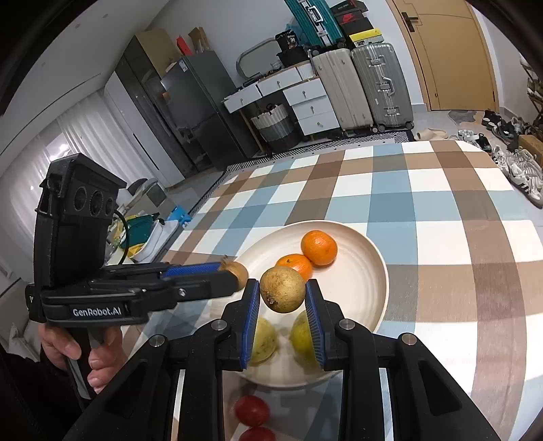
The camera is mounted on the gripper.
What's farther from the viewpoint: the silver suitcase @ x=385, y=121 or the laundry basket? the laundry basket
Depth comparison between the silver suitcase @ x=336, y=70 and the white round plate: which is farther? the silver suitcase
